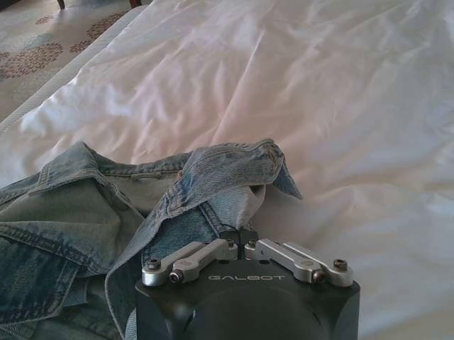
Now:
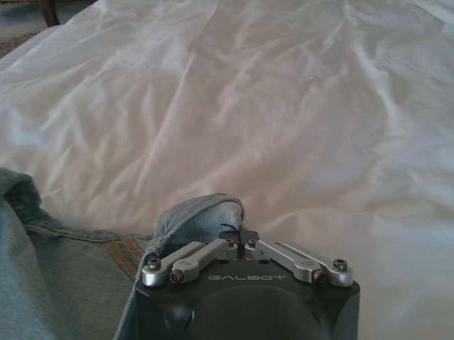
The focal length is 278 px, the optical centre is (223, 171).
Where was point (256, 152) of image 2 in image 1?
[318, 127]
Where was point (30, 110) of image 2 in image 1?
[122, 85]
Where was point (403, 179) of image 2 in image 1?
out of view
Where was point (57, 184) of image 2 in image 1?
[143, 148]
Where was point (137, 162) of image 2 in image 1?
[208, 132]
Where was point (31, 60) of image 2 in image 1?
[121, 41]
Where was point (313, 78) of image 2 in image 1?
[387, 53]
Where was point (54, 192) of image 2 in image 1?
[141, 154]
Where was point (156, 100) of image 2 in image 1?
[226, 77]
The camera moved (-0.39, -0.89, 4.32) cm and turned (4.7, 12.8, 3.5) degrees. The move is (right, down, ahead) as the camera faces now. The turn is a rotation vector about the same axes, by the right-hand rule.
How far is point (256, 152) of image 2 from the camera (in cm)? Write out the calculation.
In image 1: (318, 127)
Lens distortion: small
Corrected for the turn = (318, 127) rotated by (-4.7, -12.8, -3.5) degrees = (250, 148)
Disparity in x = 250 - 256 = -6 px, too small to triangulate
Depth ≈ 40.6 cm
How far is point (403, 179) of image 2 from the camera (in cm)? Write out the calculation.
In image 1: out of view, so can't triangulate
Depth ≈ 36.6 cm
